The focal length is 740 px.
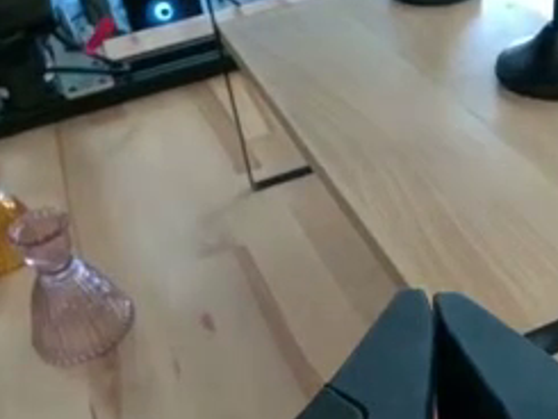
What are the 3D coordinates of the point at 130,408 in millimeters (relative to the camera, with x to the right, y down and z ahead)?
(-89, 123, 471)

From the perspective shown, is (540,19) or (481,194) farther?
(540,19)

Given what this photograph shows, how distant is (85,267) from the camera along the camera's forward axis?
52.6 cm

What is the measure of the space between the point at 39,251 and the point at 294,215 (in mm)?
200

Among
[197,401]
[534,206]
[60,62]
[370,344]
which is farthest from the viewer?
[60,62]

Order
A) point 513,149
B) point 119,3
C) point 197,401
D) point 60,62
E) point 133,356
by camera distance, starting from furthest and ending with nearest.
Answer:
point 119,3, point 60,62, point 133,356, point 197,401, point 513,149

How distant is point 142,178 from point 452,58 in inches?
13.23

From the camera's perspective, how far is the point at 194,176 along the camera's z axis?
674 millimetres

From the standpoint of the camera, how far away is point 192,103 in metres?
0.79

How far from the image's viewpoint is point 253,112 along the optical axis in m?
0.76

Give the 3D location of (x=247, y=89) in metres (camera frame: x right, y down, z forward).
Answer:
(-0.031, -0.126, 0.796)

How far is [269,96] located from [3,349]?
0.26 meters

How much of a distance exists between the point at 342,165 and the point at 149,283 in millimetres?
241

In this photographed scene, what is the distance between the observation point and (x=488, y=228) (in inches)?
12.45

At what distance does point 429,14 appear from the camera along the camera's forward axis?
510 millimetres

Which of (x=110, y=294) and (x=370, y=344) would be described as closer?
(x=370, y=344)

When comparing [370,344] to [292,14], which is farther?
[292,14]

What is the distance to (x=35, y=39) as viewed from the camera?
776 millimetres

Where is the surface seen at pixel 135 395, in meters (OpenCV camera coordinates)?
(-0.088, 0.116, 0.479)

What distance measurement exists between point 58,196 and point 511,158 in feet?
1.49

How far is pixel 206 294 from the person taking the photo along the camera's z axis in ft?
1.79

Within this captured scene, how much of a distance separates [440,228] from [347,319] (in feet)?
0.62

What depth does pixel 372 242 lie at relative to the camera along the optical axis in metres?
0.33
